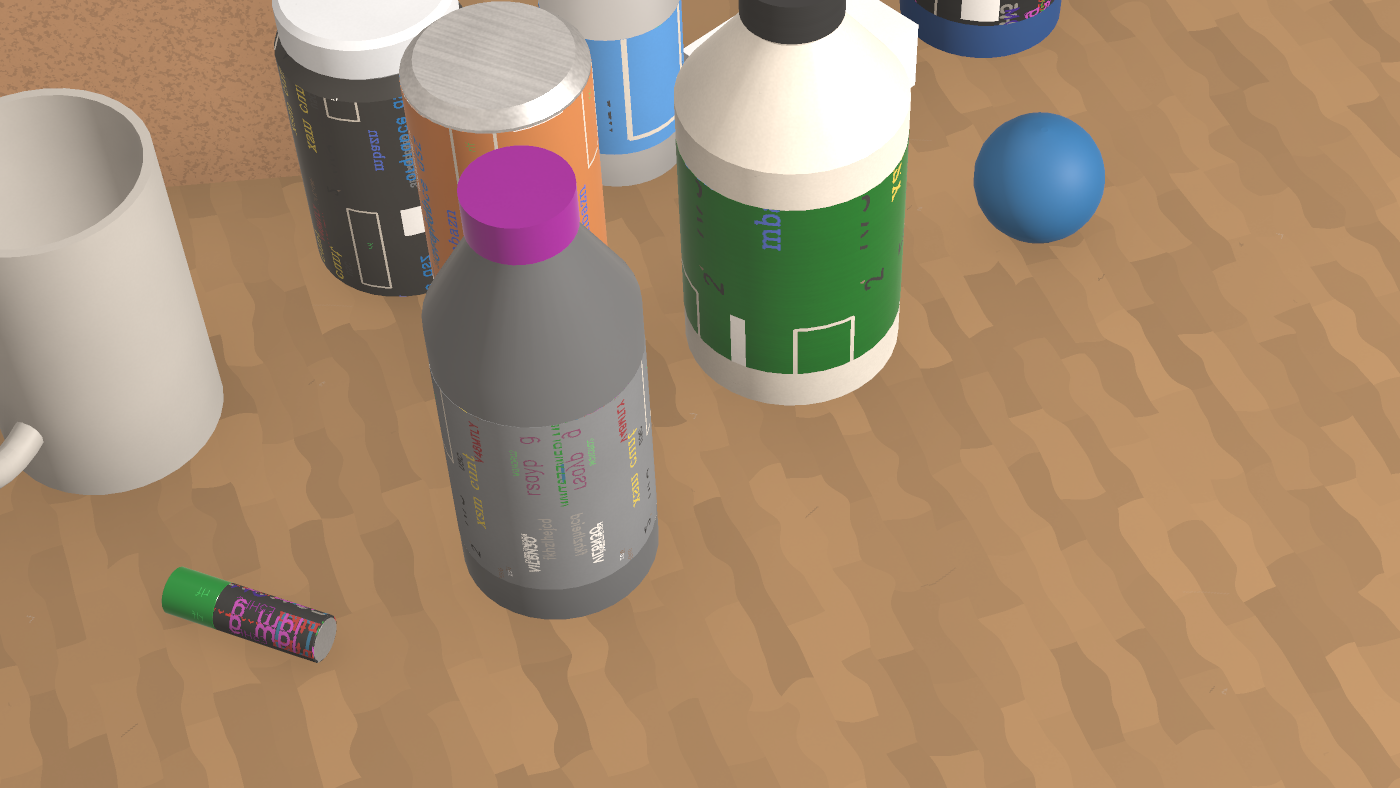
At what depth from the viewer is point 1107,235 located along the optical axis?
75.7 centimetres

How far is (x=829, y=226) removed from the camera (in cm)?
65.4

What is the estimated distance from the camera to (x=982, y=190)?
738 mm

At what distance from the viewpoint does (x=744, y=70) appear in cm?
63.6

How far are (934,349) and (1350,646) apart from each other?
0.16 m

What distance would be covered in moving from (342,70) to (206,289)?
11.8cm

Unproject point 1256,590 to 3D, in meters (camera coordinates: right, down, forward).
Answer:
(0.162, 0.057, 0.661)

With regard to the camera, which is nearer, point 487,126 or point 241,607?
point 487,126

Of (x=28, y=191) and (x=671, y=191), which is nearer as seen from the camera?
(x=28, y=191)

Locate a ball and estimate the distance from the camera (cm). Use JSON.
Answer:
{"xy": [1039, 177], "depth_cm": 72.4}

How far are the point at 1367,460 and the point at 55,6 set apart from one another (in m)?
0.43

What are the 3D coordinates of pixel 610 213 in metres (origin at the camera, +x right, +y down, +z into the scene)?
(-0.030, -0.061, 0.771)

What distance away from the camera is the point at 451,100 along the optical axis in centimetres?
61.0

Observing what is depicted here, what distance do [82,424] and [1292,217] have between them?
0.40 metres

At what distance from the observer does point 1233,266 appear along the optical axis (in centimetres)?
74.6

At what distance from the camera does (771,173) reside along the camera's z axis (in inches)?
25.10

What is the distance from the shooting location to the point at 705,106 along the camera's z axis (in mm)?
645

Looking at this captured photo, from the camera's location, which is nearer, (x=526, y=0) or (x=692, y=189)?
(x=692, y=189)
